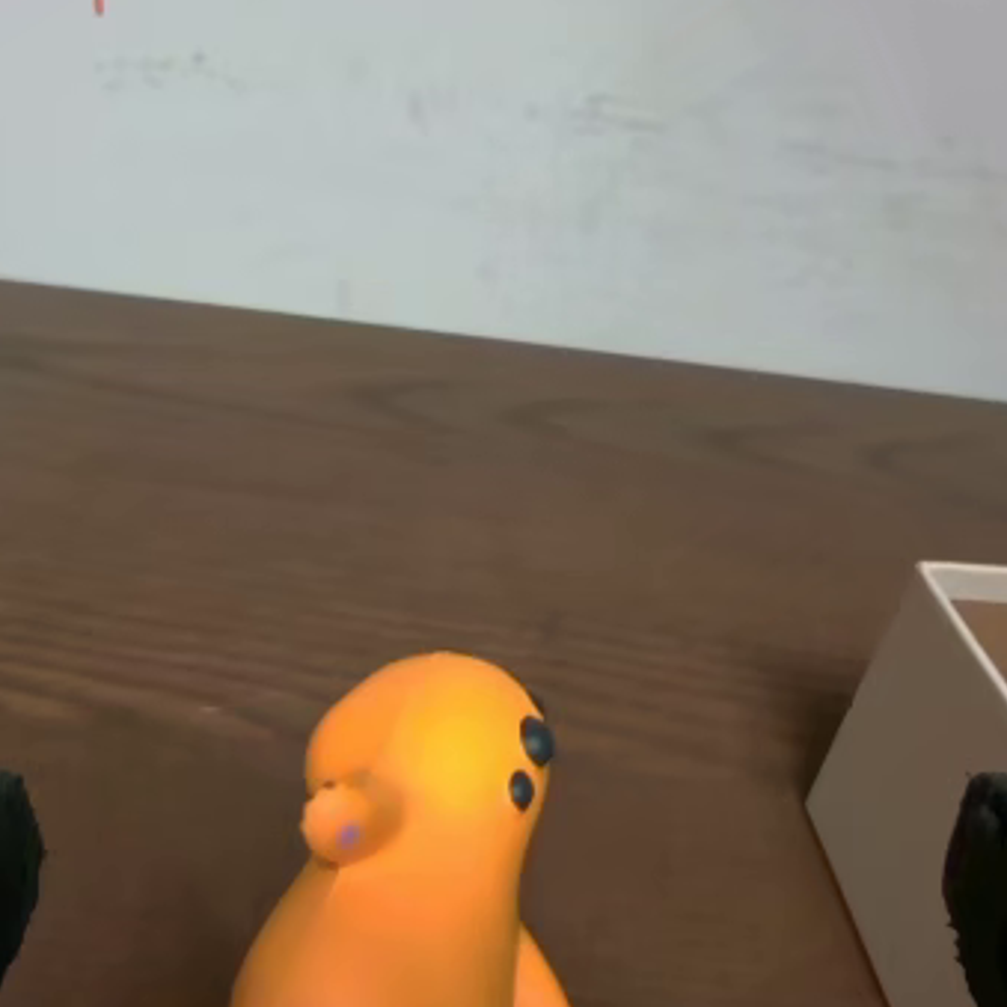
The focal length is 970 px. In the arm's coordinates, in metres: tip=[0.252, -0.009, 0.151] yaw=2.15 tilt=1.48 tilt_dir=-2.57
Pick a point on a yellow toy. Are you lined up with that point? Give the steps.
Yellow toy: pixel (396, 940)
Spot straight below the gripper: below the picture
Error right in the picture ≈ -0.003 m
Error up in the picture ≈ 0.052 m
Picture right, in the arm's axes = (cos(yaw), sin(yaw)) = (cos(2.15), sin(2.15)) = (-0.547, 0.837)
Picture up, in the arm's axes = (-sin(yaw), cos(yaw)) = (-0.837, -0.547)
Move = error right × picture right + error up × picture up = -0.003 × (-0.547, 0.837) + 0.052 × (-0.837, -0.547) = (-0.042, -0.031) m
New position = tip + move = (0.252, -0.009) + (-0.042, -0.031) = (0.210, -0.040) m
Length of the move = √((-0.042)² + (-0.031)²) = 0.052 m
Lined up (within 0.02 m)? 0.052 ≥ 0.02, so no
